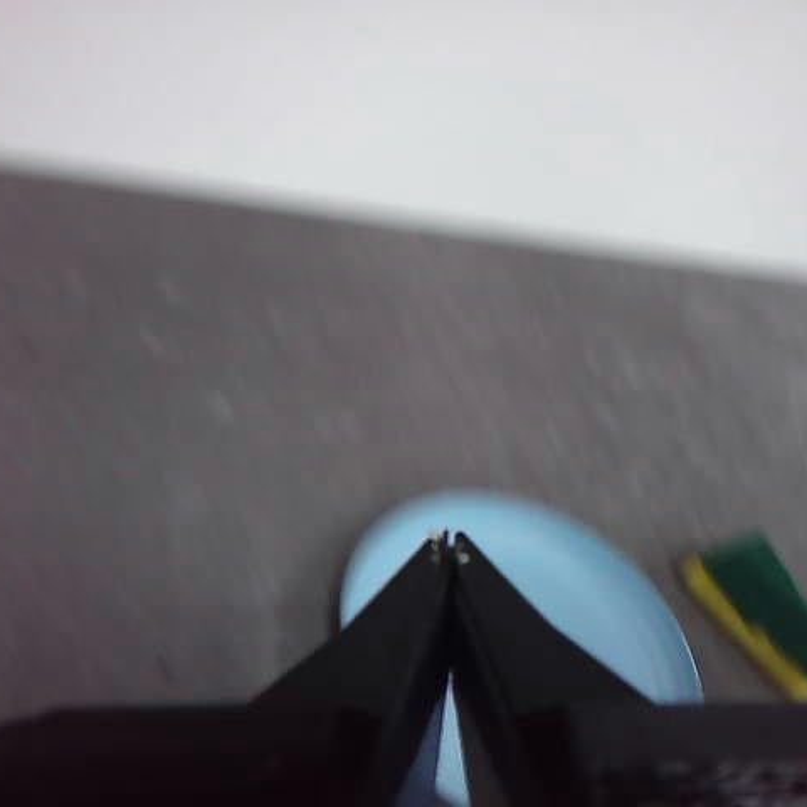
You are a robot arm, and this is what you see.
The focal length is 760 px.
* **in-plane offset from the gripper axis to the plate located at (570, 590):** Right by 74 millimeters / down by 196 millimeters.
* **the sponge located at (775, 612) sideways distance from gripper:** Right by 207 millimeters.
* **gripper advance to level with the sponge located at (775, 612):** 293 millimeters.
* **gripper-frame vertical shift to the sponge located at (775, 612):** Down by 221 millimeters.
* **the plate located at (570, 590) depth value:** 463 millimeters.
